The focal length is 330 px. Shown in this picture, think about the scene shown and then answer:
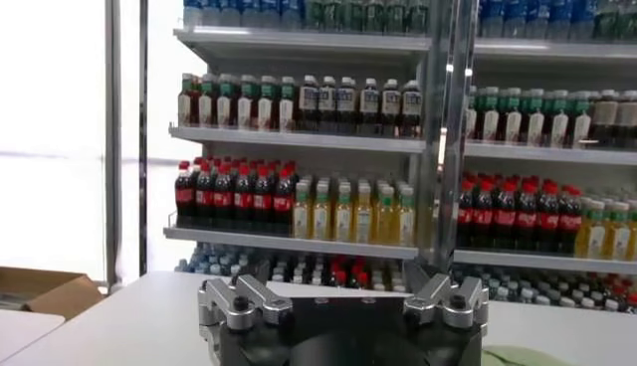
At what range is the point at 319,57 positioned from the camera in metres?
1.28

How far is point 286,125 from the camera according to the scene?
1140 mm

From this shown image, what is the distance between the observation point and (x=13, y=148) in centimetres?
192.1

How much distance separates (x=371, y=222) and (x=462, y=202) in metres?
0.31

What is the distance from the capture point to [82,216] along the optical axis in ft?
6.42

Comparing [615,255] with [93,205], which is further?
[93,205]

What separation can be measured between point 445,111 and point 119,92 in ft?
5.65

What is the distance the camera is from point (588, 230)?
1.07 meters

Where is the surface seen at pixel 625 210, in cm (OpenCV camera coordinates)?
(99.6, 7.2, 105.7)

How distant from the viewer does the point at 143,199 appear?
1.06 meters

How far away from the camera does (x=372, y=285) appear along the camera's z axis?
3.869 feet

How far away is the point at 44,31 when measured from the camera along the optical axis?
1.83 m

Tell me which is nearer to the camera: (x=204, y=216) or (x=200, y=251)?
(x=204, y=216)

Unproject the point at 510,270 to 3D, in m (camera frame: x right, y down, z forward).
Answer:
(0.771, 0.329, 1.312)

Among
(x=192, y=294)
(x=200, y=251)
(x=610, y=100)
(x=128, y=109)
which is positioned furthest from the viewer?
(x=128, y=109)

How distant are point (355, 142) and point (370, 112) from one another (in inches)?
4.81

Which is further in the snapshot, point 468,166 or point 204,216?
point 468,166

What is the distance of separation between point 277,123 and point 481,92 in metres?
0.71

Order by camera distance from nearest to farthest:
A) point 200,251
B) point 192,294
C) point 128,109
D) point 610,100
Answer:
point 192,294 < point 610,100 < point 200,251 < point 128,109

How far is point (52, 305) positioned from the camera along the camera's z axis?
1.61 meters

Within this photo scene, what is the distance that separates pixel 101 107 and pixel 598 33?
91.07 inches

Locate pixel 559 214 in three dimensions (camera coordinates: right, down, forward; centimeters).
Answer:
(80.1, 8.7, 108.0)

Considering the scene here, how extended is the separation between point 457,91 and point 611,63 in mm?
656
